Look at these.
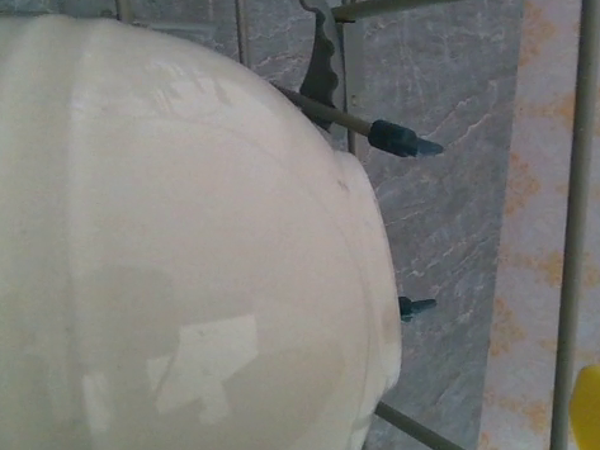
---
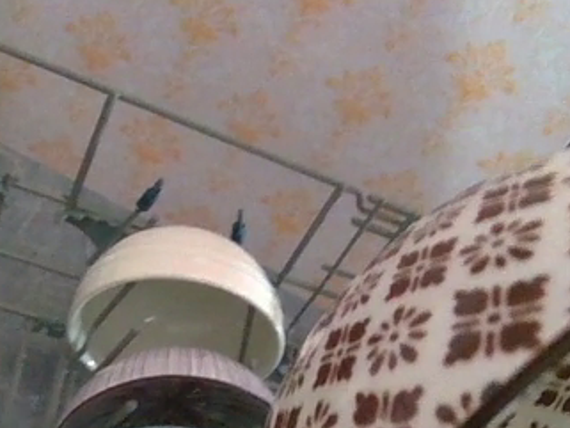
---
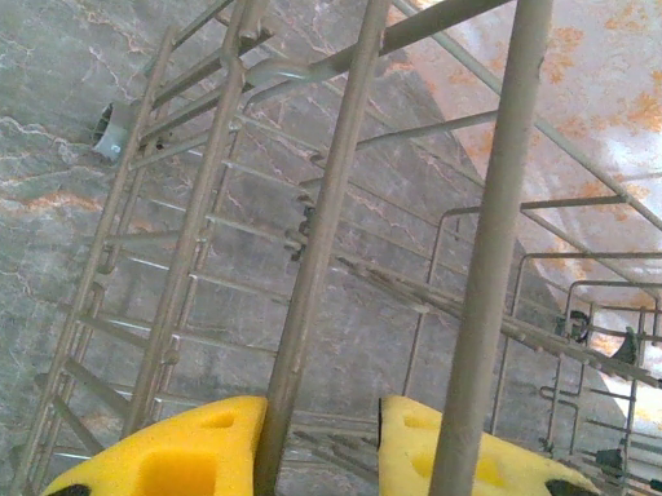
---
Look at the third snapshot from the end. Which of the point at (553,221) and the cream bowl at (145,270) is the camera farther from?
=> The point at (553,221) is further away.
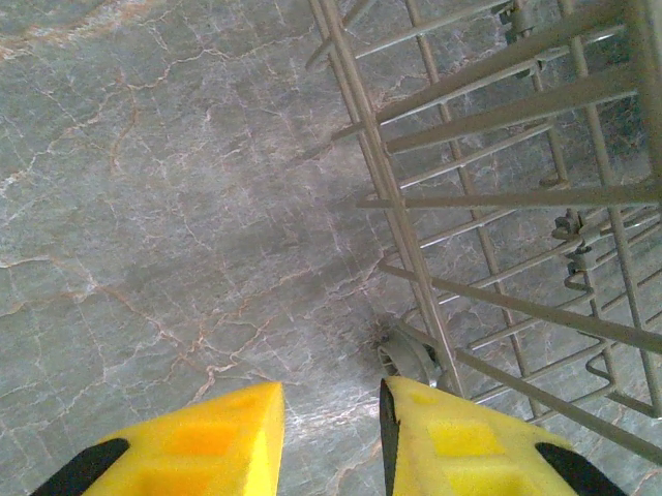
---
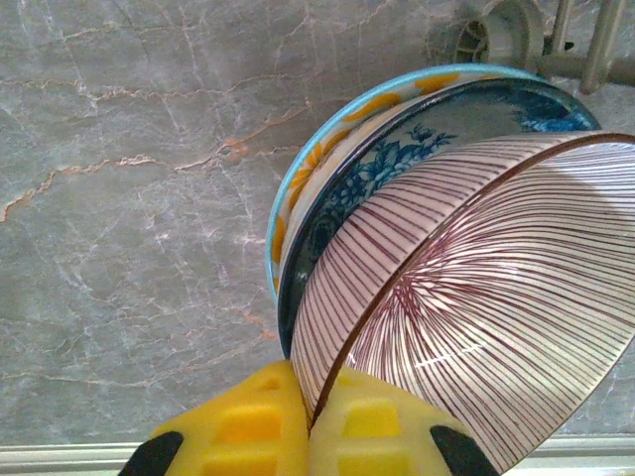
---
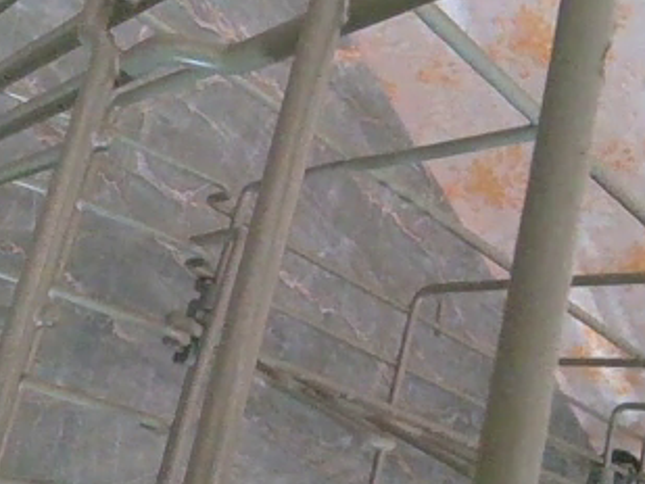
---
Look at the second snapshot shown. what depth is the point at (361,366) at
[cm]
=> It's roughly 6.6 centimeters from the lens.
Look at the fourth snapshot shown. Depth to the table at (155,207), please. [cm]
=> Maybe 18.3 centimeters.
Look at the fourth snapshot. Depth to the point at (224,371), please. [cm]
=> It's 19.8 centimeters away.
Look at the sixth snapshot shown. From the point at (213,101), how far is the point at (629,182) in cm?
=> Best guess: 20.8 centimeters.
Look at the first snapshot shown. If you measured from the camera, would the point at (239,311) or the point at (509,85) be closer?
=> The point at (239,311) is closest.
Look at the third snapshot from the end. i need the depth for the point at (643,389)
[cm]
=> Depth: 29.9 centimeters.
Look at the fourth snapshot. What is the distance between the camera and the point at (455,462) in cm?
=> 6.0 centimeters from the camera.
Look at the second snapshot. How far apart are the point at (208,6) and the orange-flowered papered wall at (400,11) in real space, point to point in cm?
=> Just about 14.9 centimeters.
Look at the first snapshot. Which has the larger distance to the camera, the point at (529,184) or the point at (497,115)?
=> I think the point at (529,184).
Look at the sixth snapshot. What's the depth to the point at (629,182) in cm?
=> I'd say 41.8 centimeters.
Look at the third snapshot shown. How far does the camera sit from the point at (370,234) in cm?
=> Roughly 37.9 centimeters from the viewpoint.
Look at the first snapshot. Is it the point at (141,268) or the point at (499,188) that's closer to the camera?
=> The point at (141,268), it seems.
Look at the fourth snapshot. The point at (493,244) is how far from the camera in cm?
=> Approximately 24.5 centimeters.
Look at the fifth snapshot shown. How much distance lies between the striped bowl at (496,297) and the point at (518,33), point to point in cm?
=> About 8.8 centimeters, straight-line.
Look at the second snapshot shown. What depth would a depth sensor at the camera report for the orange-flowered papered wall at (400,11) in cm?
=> It's about 54.3 centimeters away.
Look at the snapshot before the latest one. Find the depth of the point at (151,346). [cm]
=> Somewhere near 20.7 centimeters.
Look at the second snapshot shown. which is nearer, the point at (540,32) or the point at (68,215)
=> The point at (68,215) is closer to the camera.
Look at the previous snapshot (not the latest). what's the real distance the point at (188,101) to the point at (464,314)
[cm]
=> I'd say 13.4 centimeters.
